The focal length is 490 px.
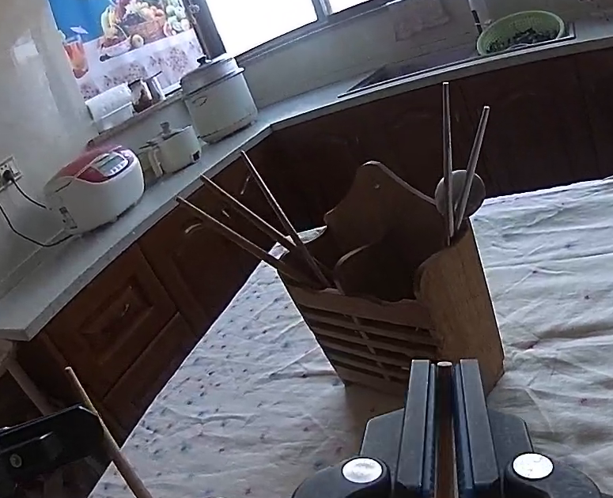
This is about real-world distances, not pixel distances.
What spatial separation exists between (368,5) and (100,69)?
124.8 centimetres

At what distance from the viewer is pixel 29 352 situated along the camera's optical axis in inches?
40.21

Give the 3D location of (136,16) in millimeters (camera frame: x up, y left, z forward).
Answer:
(1097, 896, 2095)

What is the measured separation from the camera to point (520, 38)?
140.7 centimetres

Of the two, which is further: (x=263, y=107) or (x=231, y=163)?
(x=263, y=107)

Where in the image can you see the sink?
(426, 66)

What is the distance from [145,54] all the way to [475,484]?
7.970 ft

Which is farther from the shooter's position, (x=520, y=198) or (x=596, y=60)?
(x=596, y=60)

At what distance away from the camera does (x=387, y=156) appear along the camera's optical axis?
1.592 m

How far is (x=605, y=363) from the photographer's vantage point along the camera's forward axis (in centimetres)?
31.3

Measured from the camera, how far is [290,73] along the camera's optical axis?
2.261 m

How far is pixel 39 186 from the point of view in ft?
5.054

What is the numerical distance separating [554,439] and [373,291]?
16.7 centimetres

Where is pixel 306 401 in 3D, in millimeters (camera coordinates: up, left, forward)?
(-143, 4, 446)

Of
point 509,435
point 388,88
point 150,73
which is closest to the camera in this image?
point 509,435

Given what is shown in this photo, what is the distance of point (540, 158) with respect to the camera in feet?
4.401

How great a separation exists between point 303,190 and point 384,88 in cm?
52.5

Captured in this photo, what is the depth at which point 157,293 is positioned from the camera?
1.292 meters
